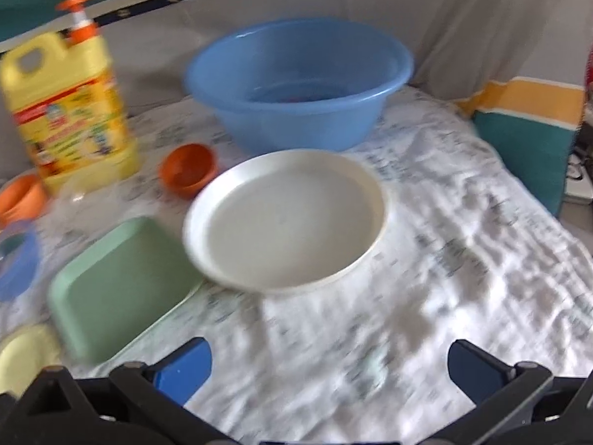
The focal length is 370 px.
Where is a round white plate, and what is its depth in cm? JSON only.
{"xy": [285, 222], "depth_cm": 34.8}
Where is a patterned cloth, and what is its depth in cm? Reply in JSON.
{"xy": [345, 360], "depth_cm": 24.9}
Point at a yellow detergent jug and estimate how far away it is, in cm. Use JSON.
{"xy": [66, 106], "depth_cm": 32.9}
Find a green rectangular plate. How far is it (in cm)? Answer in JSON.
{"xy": [135, 275], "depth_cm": 31.5}
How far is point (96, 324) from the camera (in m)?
0.279
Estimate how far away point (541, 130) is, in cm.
40.7
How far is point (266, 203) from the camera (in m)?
0.369
